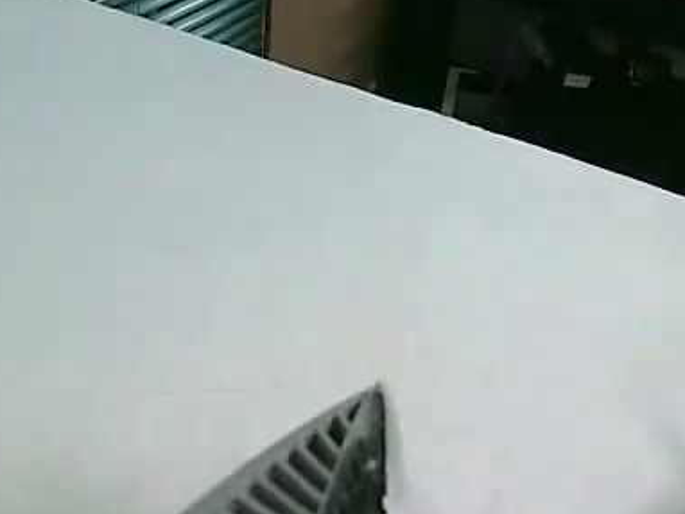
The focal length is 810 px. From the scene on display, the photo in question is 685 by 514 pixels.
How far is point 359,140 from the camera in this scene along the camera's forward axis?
1.149 ft

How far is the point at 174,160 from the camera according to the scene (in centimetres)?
32.1

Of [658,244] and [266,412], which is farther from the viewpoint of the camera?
[658,244]

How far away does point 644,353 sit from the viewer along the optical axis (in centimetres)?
28.5

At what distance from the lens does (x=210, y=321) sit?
265 mm

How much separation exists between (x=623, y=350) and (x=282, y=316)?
0.398 feet

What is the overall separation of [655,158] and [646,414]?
1.058 meters

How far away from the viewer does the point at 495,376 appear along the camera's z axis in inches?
10.50

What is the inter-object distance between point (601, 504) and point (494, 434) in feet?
0.122

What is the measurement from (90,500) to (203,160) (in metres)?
0.146

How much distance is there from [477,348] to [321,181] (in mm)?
96

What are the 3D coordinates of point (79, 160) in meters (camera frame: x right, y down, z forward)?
(-0.097, -0.036, 0.313)

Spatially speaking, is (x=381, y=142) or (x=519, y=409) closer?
(x=519, y=409)

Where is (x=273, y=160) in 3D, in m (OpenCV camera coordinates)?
(-0.028, -0.039, 0.331)

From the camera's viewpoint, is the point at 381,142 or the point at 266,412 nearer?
the point at 266,412

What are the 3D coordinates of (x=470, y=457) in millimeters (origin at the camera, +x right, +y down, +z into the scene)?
(38, 60, 243)

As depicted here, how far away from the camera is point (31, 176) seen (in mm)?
302

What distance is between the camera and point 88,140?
0.322 m

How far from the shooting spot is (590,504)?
238 millimetres

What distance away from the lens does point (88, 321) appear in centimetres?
25.8

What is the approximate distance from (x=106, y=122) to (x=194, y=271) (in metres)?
0.090
